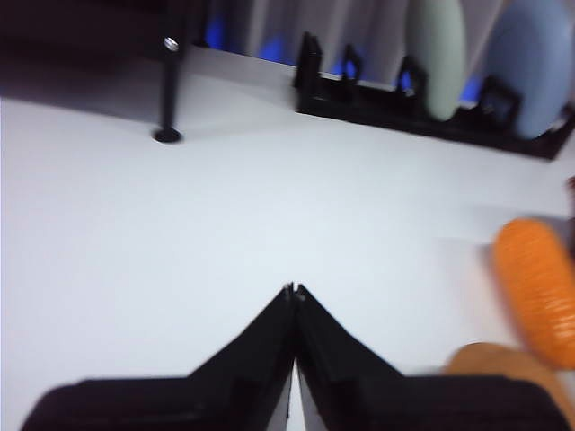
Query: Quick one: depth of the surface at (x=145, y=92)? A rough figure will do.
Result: 47 centimetres
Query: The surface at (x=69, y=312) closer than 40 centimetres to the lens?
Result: Yes
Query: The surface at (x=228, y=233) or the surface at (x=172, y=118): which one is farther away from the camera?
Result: The surface at (x=172, y=118)
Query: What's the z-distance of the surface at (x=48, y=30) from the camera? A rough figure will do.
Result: 31 centimetres
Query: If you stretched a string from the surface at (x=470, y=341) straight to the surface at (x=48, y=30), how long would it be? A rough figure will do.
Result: 38 centimetres
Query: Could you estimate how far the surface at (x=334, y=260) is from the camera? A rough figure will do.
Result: 31 centimetres
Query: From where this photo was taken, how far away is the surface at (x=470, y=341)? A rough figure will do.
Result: 27 centimetres
